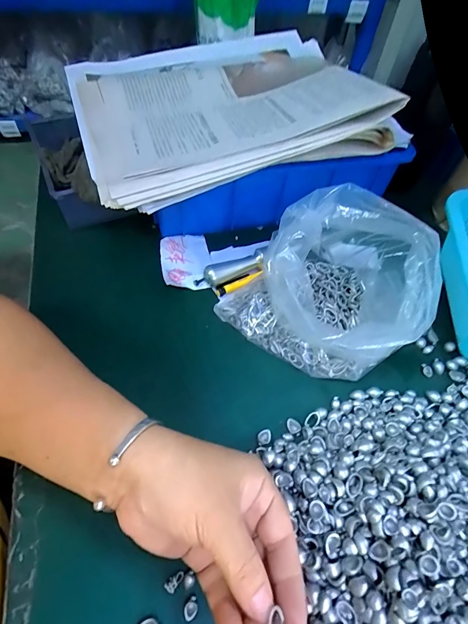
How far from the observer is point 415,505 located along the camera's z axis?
220 millimetres

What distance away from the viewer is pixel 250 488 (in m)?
0.20

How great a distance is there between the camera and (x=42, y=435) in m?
0.21

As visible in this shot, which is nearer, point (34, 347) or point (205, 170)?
point (34, 347)

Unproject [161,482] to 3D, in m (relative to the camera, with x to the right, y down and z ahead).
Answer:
(-0.037, 0.087, 0.177)

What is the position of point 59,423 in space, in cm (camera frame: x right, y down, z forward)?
(-10.3, 6.6, 20.5)

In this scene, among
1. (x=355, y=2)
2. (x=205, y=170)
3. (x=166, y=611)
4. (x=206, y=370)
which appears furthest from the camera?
(x=355, y=2)

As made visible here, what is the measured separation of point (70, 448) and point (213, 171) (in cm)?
23.1

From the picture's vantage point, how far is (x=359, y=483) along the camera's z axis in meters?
0.23

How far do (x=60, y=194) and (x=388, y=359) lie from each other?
35.2 centimetres

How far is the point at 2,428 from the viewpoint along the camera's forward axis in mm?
216

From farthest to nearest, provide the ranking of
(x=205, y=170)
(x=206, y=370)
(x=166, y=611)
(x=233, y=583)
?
1. (x=206, y=370)
2. (x=205, y=170)
3. (x=166, y=611)
4. (x=233, y=583)

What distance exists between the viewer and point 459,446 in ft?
0.86

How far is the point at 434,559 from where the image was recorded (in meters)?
0.20

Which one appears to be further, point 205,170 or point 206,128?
point 206,128

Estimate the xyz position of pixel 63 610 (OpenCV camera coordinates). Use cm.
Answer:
(-10.3, 18.0, 21.0)

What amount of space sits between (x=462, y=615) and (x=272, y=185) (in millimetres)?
348

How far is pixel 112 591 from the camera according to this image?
21.4cm

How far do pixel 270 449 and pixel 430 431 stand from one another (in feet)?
0.42

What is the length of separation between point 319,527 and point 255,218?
0.30 metres

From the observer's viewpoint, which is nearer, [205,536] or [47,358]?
[205,536]

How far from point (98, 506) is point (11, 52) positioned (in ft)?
7.56

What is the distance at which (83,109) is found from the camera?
12.12 inches
